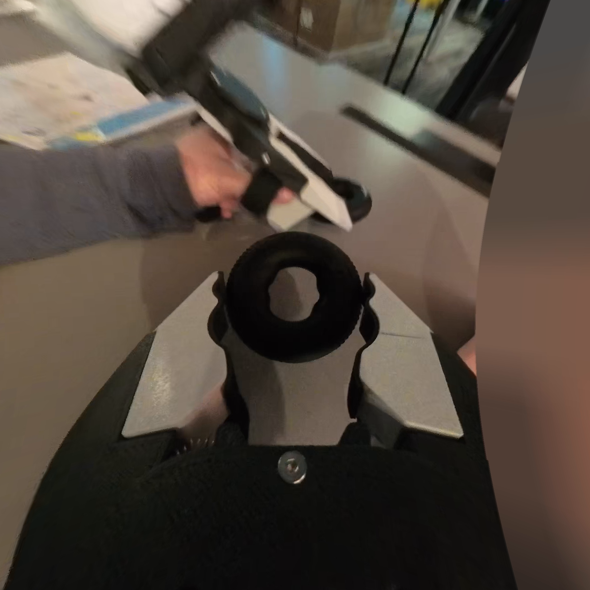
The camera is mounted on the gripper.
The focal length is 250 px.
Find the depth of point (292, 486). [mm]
Roughly 47 mm.

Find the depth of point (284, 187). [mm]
Roughly 204 mm.

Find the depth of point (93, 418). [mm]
Roughly 63 mm.

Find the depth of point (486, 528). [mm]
Roughly 42 mm.

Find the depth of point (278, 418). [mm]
Roughly 180 mm.

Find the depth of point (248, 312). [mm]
Roughly 124 mm.

